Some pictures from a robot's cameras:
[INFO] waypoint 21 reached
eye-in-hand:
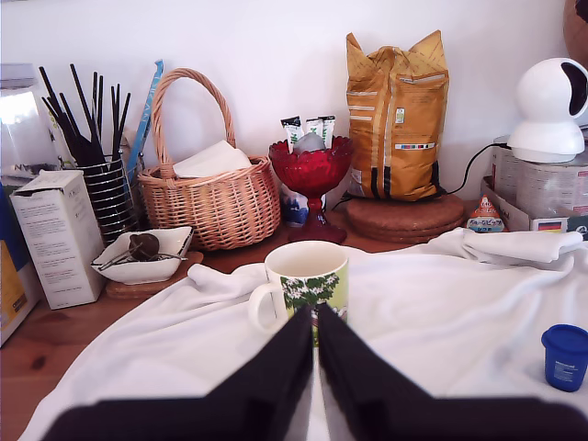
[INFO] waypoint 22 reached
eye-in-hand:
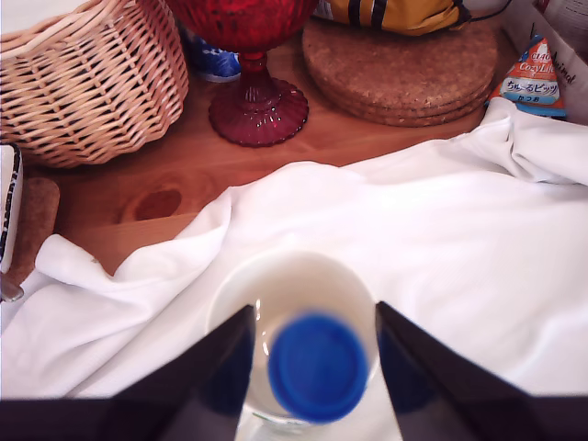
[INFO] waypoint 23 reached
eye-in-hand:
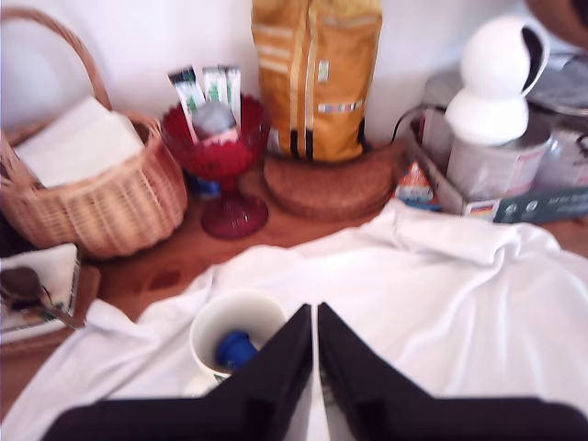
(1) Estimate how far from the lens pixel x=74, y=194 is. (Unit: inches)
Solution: 17.4 in
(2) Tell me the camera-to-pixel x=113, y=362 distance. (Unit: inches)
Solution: 15.7 in
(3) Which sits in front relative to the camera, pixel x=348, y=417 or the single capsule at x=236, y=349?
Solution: pixel x=348, y=417
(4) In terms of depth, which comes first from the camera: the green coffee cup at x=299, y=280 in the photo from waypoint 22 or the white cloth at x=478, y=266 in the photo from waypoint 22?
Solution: the green coffee cup
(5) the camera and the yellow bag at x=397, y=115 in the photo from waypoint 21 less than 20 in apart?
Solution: no
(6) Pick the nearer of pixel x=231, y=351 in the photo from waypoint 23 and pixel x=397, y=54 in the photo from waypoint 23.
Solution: pixel x=231, y=351 in the photo from waypoint 23
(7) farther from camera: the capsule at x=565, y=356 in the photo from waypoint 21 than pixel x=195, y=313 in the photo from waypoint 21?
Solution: no
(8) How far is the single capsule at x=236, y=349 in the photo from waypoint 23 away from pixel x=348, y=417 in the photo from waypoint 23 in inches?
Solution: 12.0 in
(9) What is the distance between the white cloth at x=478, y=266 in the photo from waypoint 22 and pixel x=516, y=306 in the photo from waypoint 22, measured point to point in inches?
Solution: 1.5 in
